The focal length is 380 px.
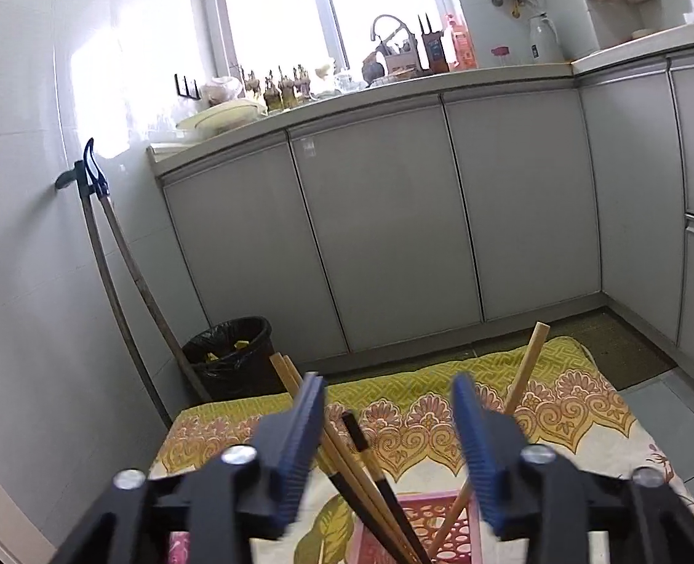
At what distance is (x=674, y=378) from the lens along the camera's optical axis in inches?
25.16

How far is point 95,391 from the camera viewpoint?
1.951 feet

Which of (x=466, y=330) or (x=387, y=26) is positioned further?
(x=387, y=26)

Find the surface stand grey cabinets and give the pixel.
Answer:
(385, 215)

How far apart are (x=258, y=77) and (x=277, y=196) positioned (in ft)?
2.63

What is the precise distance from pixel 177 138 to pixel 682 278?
1.47 m

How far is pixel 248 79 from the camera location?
139.6 centimetres

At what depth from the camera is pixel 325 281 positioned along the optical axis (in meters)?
1.04

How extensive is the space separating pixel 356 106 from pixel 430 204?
0.32 m

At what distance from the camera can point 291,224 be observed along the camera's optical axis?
99.1cm

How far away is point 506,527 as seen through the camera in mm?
58

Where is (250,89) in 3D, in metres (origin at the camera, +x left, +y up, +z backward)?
(0.425, 0.803, -1.417)

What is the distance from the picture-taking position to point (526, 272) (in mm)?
991

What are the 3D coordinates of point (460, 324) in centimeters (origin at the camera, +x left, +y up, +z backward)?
(-32.6, -12.2, -105.7)

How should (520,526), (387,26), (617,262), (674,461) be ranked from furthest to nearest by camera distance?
1. (387,26)
2. (617,262)
3. (674,461)
4. (520,526)

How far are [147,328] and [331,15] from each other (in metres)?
1.46

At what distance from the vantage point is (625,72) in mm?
578

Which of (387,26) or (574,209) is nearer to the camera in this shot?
(574,209)

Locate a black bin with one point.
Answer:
[228,351]
